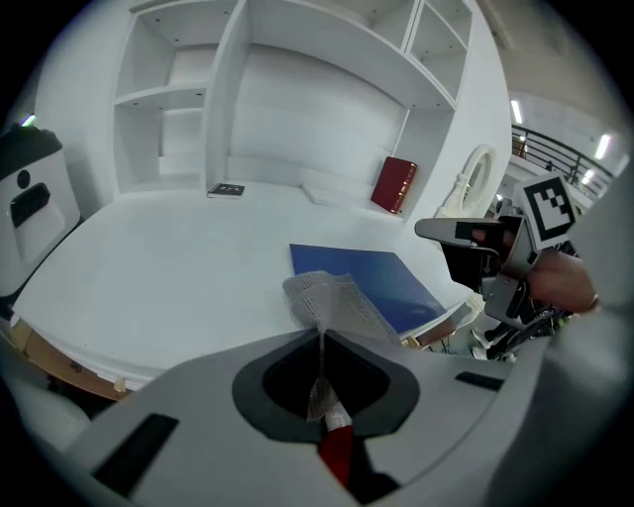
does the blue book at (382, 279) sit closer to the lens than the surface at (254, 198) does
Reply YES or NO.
YES
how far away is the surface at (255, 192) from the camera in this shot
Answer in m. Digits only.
0.389
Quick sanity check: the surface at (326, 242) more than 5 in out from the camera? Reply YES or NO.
YES
